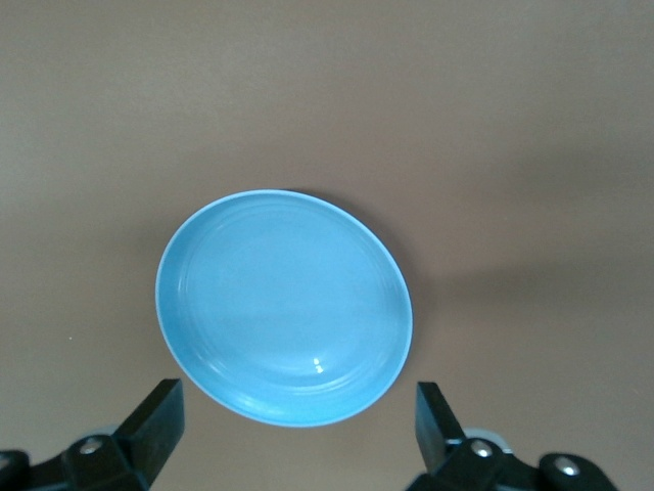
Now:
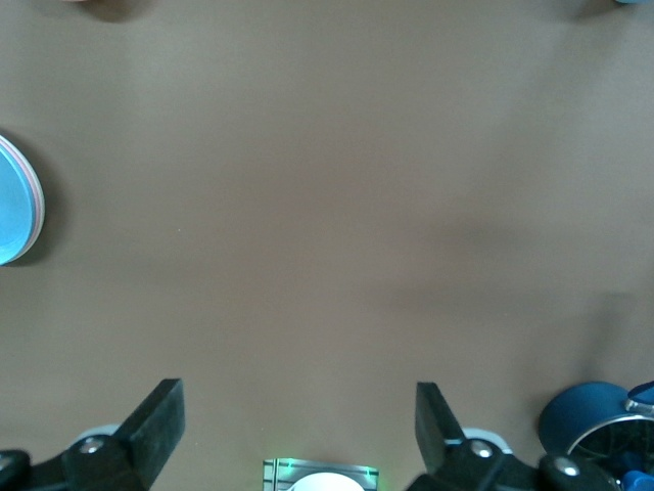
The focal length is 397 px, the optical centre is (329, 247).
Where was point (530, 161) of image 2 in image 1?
[619, 90]
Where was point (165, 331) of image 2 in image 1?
hidden
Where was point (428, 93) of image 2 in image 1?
[368, 19]
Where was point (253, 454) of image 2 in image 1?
out of view
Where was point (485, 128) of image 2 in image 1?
[502, 51]
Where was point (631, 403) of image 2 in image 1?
out of view
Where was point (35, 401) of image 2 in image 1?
out of view
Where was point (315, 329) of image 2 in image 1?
[297, 451]
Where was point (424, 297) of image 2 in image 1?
[462, 382]
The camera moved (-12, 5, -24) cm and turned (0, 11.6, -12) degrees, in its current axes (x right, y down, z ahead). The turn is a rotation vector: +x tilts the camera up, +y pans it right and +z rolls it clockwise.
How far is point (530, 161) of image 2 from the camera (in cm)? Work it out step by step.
Same point in image 1: (619, 90)
Lens distortion: small
Corrected for the turn = (619, 90) rotated by (0, -11.6, 12) degrees = (533, 157)
Shift in y = 157 − 161 = -4 px, too small to triangulate
Estimated depth ≈ 51.2 cm
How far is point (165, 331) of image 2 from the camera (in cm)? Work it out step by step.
Same point in image 1: hidden, so can't triangulate
Estimated depth ≈ 60.3 cm
